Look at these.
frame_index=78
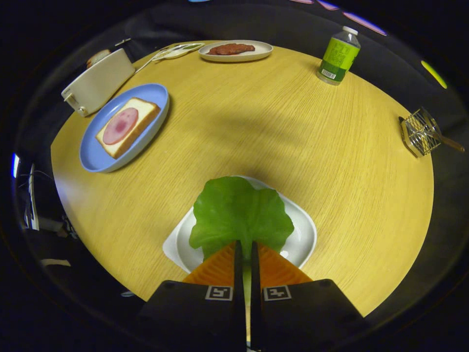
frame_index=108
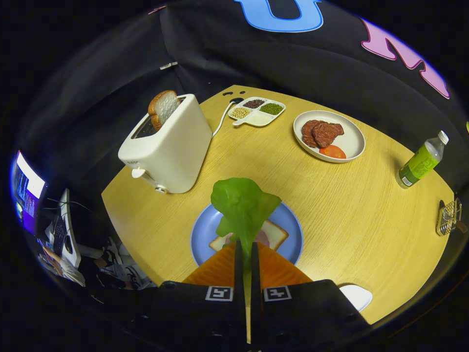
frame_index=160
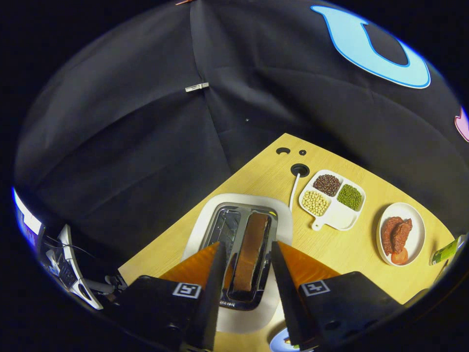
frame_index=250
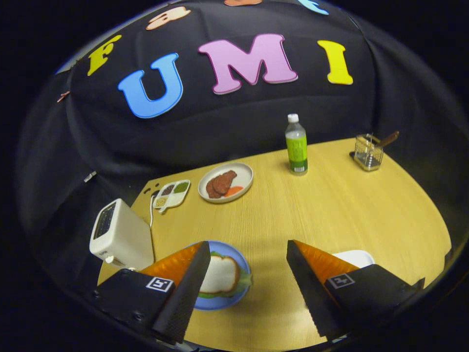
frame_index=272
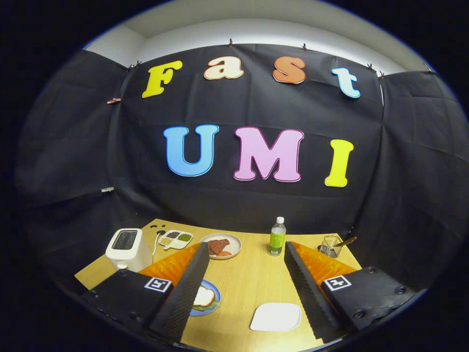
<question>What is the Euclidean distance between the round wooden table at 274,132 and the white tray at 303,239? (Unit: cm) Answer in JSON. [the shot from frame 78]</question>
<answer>{"estimate_cm": 16.6}</answer>
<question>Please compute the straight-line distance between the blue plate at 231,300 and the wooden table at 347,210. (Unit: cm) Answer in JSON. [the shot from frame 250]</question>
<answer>{"estimate_cm": 34.5}</answer>
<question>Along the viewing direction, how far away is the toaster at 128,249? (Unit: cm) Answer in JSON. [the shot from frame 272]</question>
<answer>{"estimate_cm": 38.8}</answer>
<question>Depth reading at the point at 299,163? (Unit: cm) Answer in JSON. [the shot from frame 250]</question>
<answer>{"estimate_cm": 44.9}</answer>
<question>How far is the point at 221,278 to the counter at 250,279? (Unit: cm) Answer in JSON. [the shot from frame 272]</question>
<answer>{"estimate_cm": 10.5}</answer>
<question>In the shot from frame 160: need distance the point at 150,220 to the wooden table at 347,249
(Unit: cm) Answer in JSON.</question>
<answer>{"estimate_cm": 91.2}</answer>
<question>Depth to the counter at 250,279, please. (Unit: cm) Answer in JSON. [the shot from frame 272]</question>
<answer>{"estimate_cm": 46.2}</answer>
